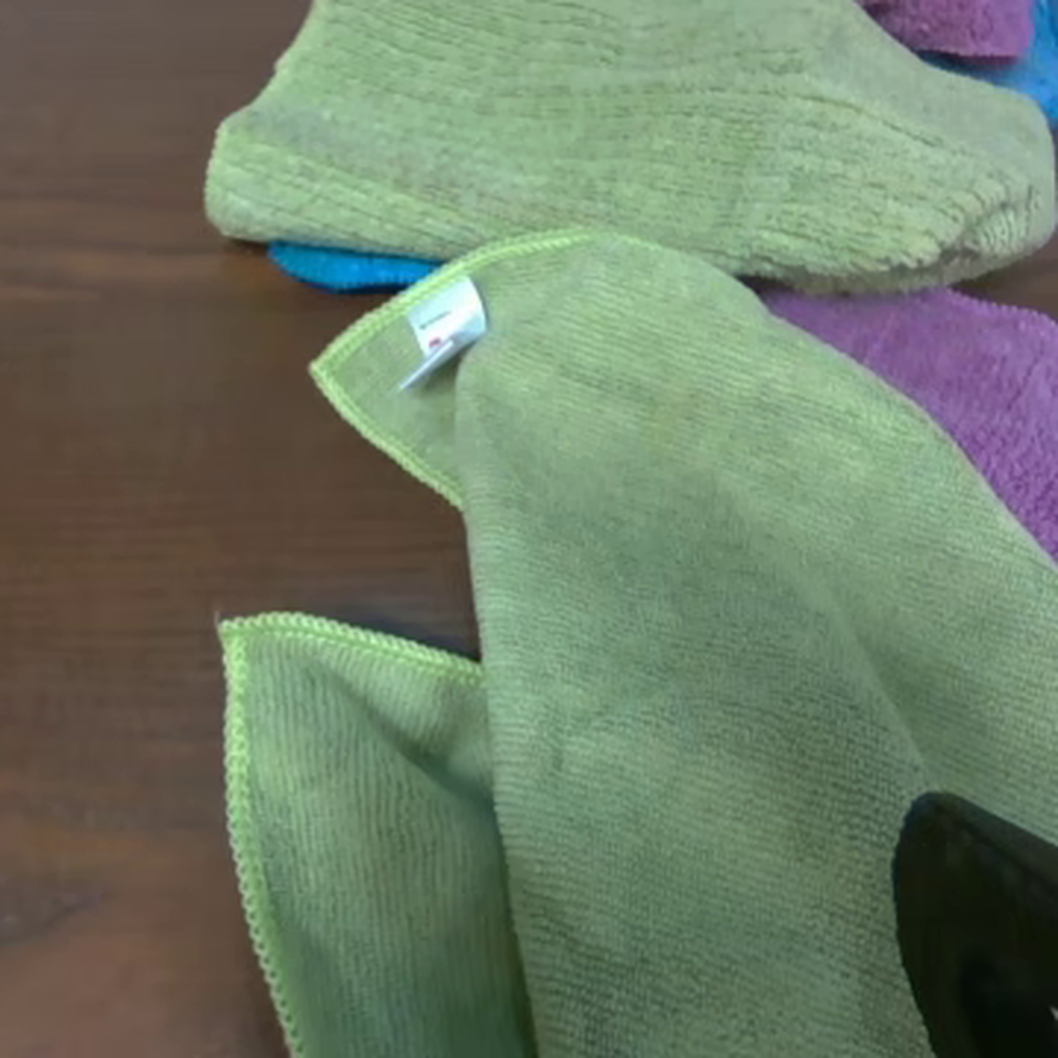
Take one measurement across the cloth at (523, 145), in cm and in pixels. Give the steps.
Actual span ≈ 25.0 cm
Edges: (216, 145), (1050, 145)
Span in pixels = 1050 − 216 = 834 px
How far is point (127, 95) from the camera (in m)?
0.358
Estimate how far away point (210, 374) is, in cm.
27.6
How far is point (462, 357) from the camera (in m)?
0.251
